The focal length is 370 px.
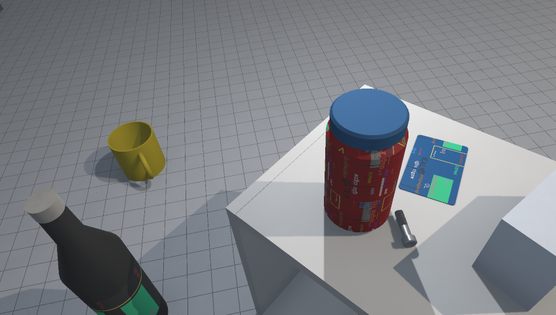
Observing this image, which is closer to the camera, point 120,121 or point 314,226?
point 314,226

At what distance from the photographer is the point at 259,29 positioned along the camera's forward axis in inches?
46.83

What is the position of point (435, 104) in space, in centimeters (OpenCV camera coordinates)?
(37.2, -12.4, 87.6)

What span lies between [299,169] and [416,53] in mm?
784

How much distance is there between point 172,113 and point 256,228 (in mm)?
647

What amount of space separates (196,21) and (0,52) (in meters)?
0.643

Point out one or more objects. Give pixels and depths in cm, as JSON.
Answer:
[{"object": "bolt", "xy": [405, 230], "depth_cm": 33.0}, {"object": "mug", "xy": [139, 155], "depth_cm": 71.8}, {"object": "card", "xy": [435, 169], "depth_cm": 38.7}, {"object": "jar", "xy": [364, 157], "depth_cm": 26.8}]

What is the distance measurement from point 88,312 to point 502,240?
0.595 m

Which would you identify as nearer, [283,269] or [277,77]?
[283,269]

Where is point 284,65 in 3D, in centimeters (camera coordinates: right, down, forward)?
(1.9, -25.7, 103.8)

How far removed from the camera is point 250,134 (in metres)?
0.853

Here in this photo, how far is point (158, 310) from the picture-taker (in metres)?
0.543

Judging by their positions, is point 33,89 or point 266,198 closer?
point 266,198

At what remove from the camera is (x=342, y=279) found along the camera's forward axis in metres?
0.314

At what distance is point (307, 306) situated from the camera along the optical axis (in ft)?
1.835

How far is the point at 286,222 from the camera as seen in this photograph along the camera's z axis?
14.05 inches

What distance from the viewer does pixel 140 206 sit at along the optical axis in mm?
731

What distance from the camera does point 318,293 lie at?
0.571 meters
